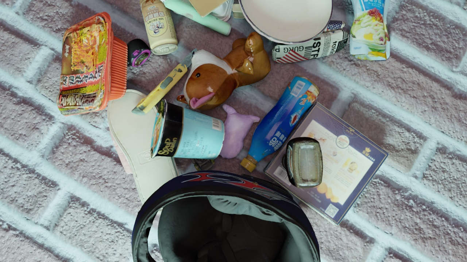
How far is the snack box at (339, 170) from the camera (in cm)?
68.6
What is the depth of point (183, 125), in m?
0.57
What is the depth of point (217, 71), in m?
0.59
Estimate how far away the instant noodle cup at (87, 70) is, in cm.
66.3
